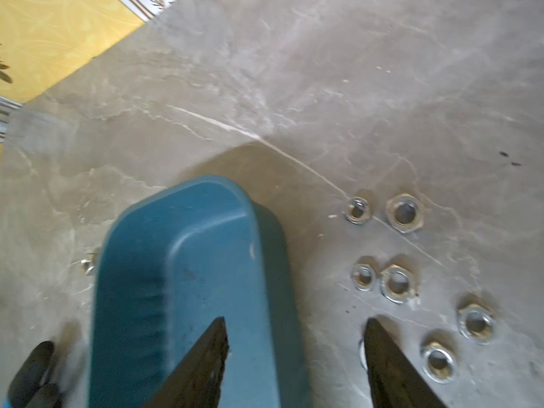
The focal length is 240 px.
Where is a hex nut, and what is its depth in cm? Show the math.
Position in the image: (475, 318)
Edge pixels: (468, 339), (483, 306)
Size in pixels = √((483 − 468)² + (339 − 306)²) = 36 px
True size ≈ 2.1 cm
Depth = focal length × true size ÷ size in pixels = 240 × 2.1 ÷ 36 = 14.0 cm
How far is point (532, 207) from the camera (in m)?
0.150
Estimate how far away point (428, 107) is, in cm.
18.9
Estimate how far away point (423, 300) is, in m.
0.163
